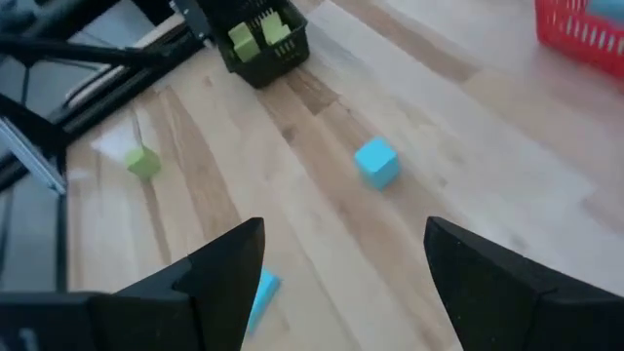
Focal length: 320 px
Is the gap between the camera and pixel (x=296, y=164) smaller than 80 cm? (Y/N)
Y
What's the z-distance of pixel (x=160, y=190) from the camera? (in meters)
0.406 m
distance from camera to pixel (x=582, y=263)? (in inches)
8.5 in
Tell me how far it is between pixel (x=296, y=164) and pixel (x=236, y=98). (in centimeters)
16.2 cm
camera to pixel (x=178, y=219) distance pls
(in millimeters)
370 mm
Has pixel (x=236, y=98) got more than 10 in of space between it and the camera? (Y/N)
Y
